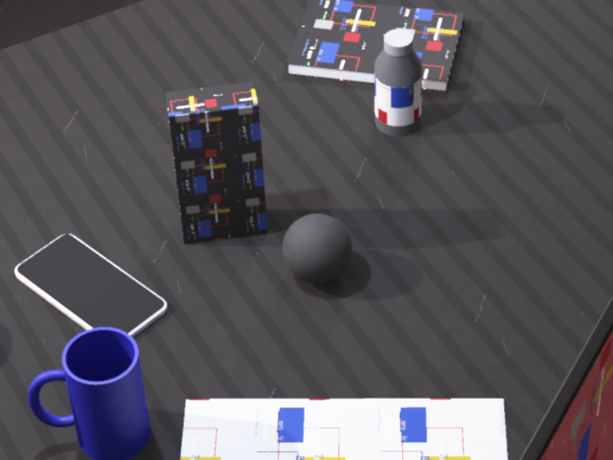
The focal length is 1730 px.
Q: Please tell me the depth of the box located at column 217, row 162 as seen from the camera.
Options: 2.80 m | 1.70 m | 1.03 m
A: 1.70 m
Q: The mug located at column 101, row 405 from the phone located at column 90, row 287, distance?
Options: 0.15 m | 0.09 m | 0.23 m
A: 0.23 m
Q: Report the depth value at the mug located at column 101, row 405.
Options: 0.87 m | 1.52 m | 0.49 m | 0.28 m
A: 1.52 m
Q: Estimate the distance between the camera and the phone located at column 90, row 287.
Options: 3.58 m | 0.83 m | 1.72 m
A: 1.72 m
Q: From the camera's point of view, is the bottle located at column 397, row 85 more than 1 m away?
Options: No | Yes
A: Yes
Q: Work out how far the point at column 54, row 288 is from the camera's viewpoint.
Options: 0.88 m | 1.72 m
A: 1.72 m
